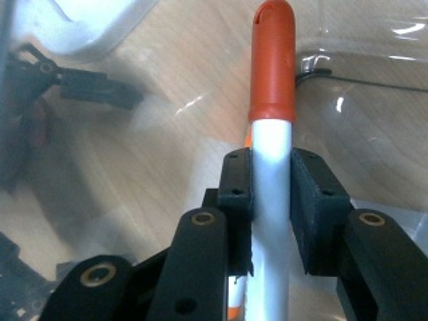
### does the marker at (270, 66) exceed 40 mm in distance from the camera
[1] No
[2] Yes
2

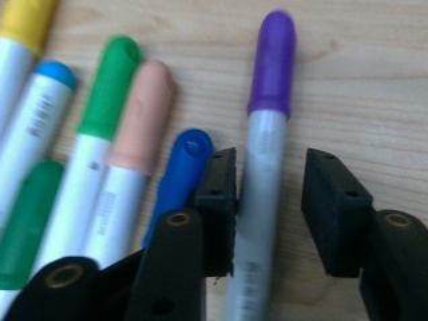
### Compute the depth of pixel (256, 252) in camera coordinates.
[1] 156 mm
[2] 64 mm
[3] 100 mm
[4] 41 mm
3

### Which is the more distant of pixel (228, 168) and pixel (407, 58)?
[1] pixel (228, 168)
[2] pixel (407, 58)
2

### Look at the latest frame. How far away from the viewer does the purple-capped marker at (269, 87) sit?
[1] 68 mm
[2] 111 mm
2

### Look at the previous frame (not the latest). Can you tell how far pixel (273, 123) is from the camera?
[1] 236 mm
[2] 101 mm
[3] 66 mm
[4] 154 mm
2

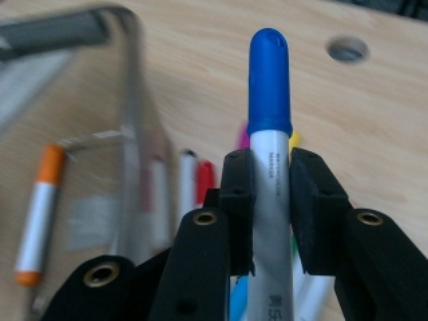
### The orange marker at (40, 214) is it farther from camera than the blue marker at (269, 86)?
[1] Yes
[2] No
1

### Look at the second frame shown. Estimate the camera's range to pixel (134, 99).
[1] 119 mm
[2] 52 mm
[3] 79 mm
1

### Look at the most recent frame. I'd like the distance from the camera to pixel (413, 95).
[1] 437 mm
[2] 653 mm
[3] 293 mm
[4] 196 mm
3

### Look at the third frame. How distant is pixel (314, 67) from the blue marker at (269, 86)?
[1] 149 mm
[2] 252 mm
2

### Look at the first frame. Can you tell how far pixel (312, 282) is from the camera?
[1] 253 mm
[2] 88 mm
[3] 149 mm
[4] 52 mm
3

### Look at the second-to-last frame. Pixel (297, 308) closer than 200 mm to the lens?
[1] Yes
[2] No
1

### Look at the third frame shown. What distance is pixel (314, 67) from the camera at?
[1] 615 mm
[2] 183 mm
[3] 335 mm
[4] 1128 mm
3

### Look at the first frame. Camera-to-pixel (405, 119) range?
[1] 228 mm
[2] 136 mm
2

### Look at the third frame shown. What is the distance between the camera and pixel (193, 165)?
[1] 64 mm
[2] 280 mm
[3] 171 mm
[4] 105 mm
2

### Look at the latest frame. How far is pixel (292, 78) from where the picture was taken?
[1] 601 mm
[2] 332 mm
2

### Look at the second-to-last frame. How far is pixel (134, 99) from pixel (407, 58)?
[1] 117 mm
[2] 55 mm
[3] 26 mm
1

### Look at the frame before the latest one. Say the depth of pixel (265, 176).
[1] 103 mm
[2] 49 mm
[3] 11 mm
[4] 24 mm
1

